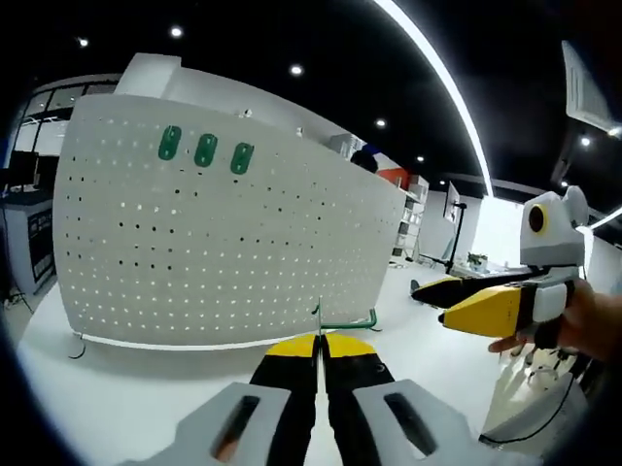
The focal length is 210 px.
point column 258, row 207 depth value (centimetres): 28.6
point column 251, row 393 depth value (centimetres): 5.0
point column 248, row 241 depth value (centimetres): 29.0
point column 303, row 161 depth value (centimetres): 30.9
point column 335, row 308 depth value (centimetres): 44.9
